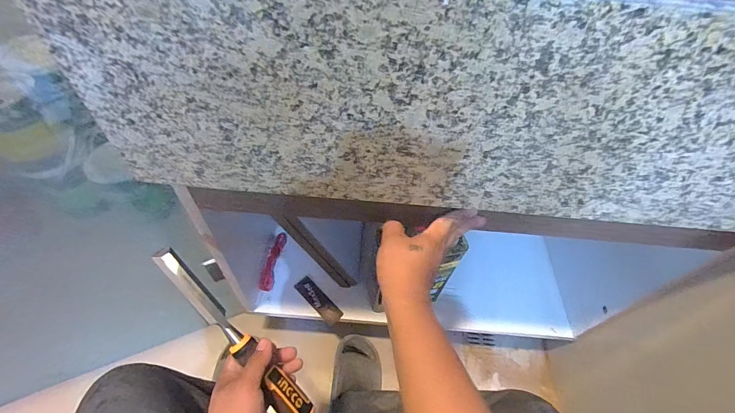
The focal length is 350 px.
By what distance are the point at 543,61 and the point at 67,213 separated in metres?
1.367

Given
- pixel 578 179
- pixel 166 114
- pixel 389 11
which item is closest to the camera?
pixel 389 11

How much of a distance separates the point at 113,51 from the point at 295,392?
1.310 feet

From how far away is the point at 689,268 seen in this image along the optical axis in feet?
1.922

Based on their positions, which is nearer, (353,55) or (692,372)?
(353,55)

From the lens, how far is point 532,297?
2.869 feet

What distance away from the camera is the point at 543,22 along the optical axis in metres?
0.234

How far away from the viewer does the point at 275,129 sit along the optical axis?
324 mm

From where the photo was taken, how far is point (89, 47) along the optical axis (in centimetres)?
26.9

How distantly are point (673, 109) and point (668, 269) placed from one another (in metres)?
0.487

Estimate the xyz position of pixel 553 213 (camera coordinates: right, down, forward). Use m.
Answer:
(0.216, 0.009, 0.402)

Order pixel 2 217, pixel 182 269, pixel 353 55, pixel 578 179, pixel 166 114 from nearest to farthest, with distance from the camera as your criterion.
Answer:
pixel 353 55
pixel 166 114
pixel 578 179
pixel 182 269
pixel 2 217

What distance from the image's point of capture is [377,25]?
0.241 meters

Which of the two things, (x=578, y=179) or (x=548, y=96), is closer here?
(x=548, y=96)

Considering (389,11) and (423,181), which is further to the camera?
(423,181)

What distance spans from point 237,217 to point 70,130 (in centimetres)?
58.6

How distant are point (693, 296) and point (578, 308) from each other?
0.249 metres

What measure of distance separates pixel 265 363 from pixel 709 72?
0.485 m

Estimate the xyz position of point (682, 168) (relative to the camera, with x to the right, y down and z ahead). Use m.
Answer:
(0.304, -0.036, 0.334)

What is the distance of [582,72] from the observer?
0.262m

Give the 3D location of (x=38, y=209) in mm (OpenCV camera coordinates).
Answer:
(-1022, 10, 1074)

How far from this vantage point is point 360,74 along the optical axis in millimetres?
273

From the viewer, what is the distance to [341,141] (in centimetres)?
33.2
